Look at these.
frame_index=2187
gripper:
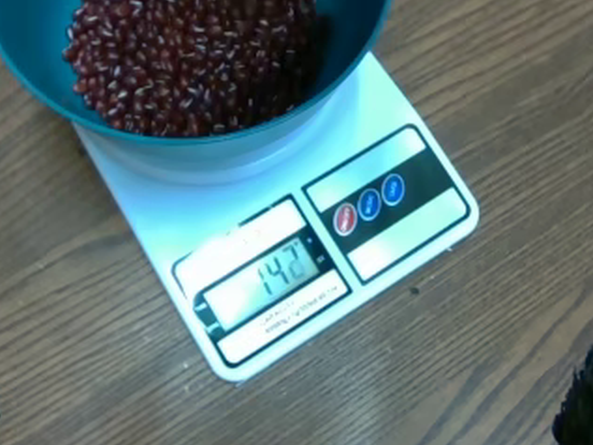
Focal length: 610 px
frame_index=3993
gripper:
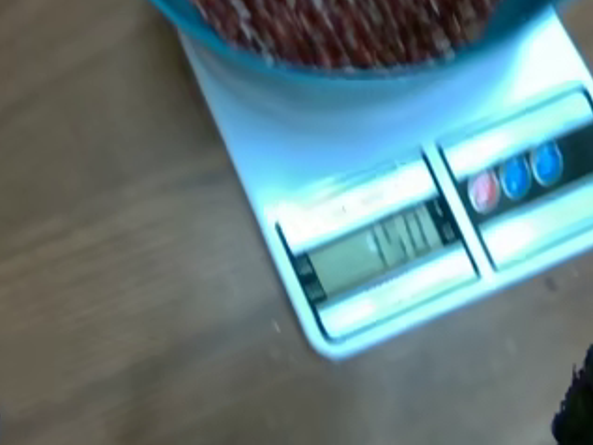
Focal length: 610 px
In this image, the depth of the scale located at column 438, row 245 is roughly 249 mm.
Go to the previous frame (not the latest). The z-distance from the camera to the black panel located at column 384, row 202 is 302 mm.
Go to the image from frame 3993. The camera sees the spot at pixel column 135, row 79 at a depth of 281 mm.
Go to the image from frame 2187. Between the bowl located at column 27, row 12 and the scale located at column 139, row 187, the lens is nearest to the bowl.
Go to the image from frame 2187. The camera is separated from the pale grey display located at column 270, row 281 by 290 mm.
